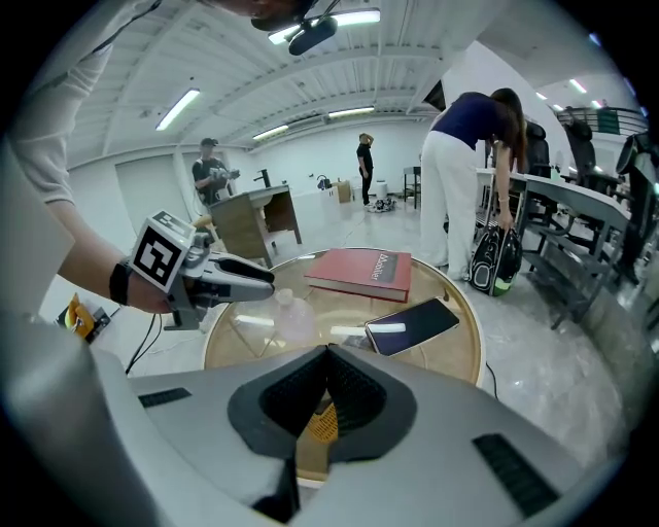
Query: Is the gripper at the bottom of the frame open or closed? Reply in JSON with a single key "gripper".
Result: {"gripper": "closed"}
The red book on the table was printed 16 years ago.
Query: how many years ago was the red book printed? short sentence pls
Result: The red book was printed 16 years ago.
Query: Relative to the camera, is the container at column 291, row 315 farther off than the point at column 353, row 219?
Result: No
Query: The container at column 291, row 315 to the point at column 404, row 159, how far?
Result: 5.79 meters
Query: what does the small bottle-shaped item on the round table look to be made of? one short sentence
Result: It looks like clear or translucent plastic or glass.
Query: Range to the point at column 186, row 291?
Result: 0.15 meters
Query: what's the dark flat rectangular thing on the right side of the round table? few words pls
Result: a smartphone
